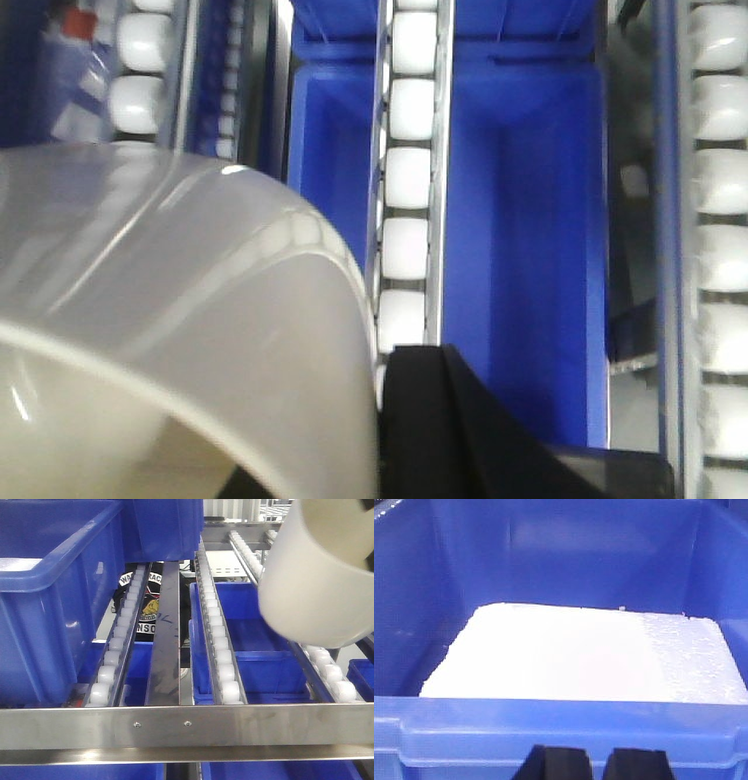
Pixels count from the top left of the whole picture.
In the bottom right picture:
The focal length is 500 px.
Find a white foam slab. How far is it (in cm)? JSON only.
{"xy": [585, 653], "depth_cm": 43.1}
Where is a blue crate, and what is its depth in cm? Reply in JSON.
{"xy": [575, 730], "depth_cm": 17.4}
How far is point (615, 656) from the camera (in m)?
0.430
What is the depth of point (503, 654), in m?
0.420
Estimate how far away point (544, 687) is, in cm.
37.7
